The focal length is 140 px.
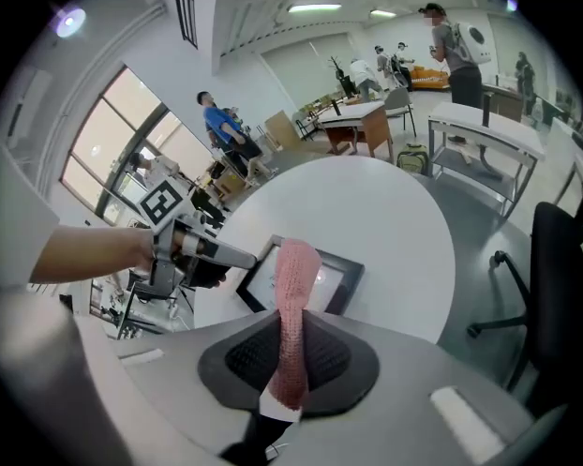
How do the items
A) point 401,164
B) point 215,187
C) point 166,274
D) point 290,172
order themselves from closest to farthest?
point 166,274
point 290,172
point 401,164
point 215,187

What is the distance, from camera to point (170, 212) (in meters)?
0.149

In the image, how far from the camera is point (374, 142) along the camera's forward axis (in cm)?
114.5

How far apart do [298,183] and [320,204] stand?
11.4 cm

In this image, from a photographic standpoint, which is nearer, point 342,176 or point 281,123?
point 342,176

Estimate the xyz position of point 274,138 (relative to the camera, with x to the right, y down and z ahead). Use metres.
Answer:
(-0.446, -2.473, 3.315)

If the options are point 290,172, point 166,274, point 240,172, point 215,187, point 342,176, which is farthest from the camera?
point 215,187

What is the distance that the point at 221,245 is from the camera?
7.10 inches

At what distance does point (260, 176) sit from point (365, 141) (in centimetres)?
202.9

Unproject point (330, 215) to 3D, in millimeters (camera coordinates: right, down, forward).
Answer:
(60, -28, 214)

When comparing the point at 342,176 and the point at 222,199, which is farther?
the point at 222,199

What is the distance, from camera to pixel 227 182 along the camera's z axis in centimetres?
279.3

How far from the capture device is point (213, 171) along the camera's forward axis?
2763 mm

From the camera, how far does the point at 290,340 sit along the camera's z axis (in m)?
0.075

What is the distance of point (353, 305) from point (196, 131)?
4.271 m

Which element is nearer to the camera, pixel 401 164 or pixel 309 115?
pixel 401 164

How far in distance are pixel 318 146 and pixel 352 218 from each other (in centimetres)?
278.6

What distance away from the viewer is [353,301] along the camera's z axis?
0.126 metres

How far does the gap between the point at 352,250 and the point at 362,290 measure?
0.049m

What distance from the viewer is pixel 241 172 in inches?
98.88

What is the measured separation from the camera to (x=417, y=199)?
0.490 feet

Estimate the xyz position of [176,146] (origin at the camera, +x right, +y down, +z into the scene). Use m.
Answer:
(-2.866, -2.211, 2.683)

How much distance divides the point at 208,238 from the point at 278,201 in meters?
0.188
